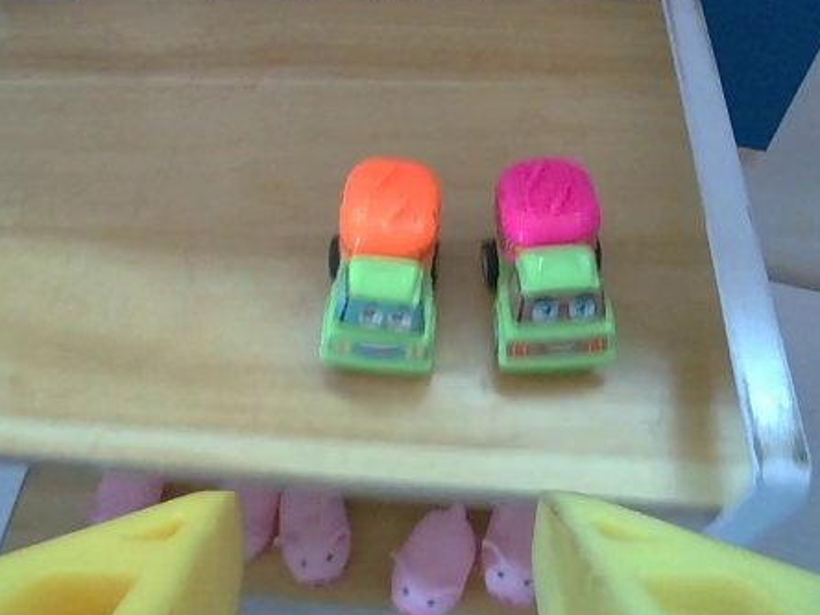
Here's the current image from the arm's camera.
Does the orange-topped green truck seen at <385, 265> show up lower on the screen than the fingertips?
No
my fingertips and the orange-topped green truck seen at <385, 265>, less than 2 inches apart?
No
